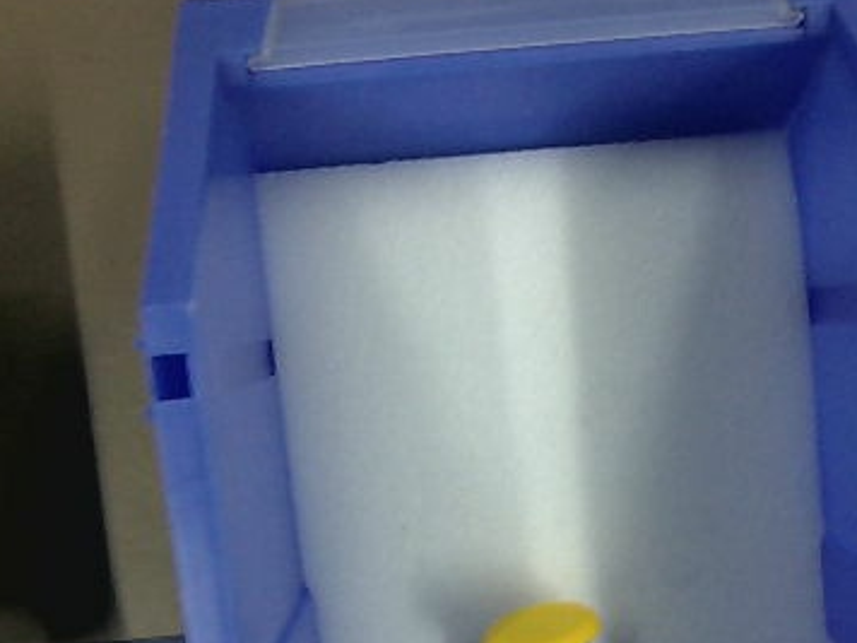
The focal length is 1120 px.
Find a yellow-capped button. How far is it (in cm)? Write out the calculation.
Position in the image: (545, 636)
Endpoints: (485, 638), (593, 638)
Apparent size = 593 − 485 = 108 px
True size ≈ 3.5 cm
Depth = focal length × true size ÷ apparent size = 1120 × 3.5 ÷ 108 = 36.3 cm
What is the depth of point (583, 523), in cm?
37.1
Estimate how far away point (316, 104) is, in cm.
32.5
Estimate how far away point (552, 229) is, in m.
0.363
